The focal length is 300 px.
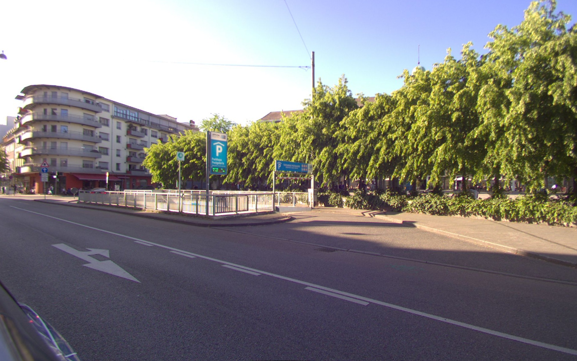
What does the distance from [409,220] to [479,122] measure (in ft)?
16.1

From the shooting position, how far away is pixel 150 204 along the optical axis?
17125 millimetres

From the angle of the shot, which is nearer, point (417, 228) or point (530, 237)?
point (530, 237)

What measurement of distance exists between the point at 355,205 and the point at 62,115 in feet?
184

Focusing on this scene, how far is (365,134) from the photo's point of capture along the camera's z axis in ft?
55.7

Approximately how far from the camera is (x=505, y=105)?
10.9 m

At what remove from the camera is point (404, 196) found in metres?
16.3

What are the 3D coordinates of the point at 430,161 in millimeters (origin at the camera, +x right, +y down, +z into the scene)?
(6659, -777, 13624)

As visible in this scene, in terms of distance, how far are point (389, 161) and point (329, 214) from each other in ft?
14.4

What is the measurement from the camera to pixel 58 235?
9273 mm

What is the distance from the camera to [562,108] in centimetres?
1002

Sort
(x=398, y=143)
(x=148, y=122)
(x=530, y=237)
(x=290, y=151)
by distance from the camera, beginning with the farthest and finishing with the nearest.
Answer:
(x=148, y=122) > (x=290, y=151) > (x=398, y=143) > (x=530, y=237)

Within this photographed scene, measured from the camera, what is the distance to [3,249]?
23.6 feet

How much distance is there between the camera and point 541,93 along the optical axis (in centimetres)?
1042

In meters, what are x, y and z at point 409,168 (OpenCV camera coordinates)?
(6.07, -0.50, 14.53)

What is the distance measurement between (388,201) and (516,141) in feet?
22.8

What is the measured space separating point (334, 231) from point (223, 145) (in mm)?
7207

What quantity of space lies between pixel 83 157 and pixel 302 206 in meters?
48.8

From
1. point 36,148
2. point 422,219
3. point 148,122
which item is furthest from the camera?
point 148,122

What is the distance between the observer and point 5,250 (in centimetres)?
706

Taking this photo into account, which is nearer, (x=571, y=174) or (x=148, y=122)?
(x=571, y=174)

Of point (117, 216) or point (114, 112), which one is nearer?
point (117, 216)

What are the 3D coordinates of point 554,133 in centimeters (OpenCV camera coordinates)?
(911, -151, 1008)
